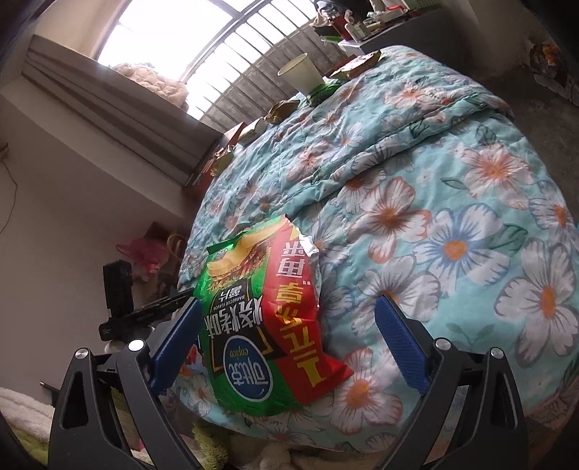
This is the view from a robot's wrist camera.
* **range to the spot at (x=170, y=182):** 1.41 m.
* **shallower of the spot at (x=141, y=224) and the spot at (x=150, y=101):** The spot at (x=150, y=101).
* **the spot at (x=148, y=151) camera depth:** 1.26 m.
